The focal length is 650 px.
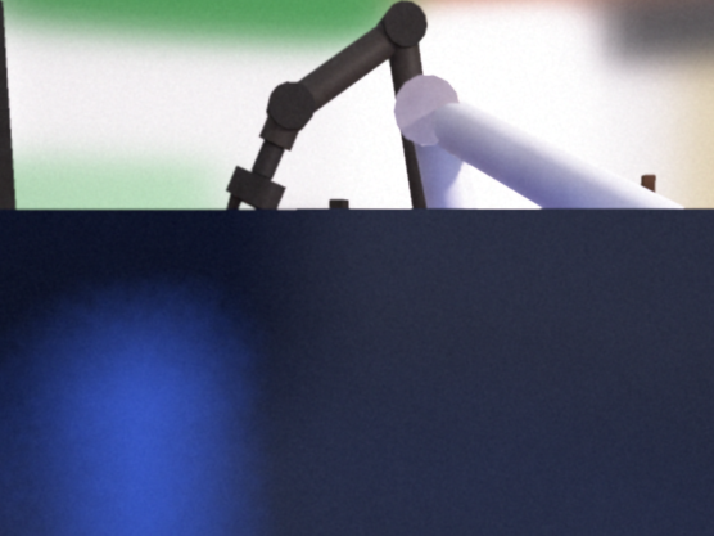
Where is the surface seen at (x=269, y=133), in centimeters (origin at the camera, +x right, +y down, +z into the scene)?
(-15.5, -24.0, 118.0)

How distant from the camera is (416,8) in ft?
3.94

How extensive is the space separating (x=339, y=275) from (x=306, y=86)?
2.937 ft

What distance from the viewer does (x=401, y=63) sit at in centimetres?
122.3

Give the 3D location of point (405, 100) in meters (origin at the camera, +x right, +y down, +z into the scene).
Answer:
(0.049, -0.167, 0.655)

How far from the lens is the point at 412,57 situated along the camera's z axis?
1223mm

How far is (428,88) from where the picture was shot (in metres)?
0.65

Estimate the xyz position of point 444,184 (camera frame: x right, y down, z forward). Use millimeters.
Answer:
(90, -85, 660)

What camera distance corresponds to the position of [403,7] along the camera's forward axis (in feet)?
3.93

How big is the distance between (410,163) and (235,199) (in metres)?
0.34

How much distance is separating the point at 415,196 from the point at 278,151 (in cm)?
27.2

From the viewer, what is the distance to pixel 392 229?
0.32 meters

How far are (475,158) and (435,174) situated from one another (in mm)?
68

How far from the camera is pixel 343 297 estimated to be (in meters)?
0.33

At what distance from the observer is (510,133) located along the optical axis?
22.78 inches

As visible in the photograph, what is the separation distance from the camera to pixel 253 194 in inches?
46.18

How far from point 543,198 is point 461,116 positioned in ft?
0.43

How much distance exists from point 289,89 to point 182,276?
2.847ft
